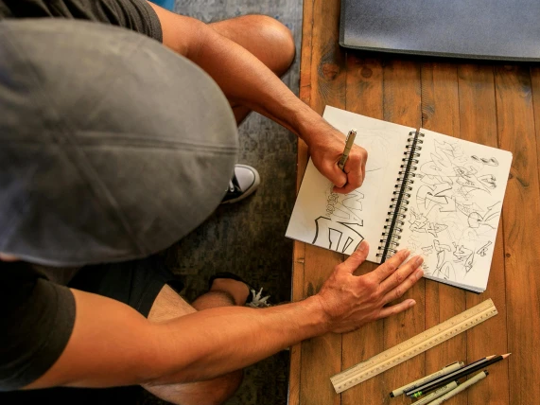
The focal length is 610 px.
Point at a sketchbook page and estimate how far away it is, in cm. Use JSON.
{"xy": [455, 208], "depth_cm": 108.7}
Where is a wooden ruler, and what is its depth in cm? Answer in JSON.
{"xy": [413, 345], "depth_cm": 104.6}
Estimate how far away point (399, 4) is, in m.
1.12
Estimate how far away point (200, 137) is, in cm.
67.2
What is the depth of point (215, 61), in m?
1.10
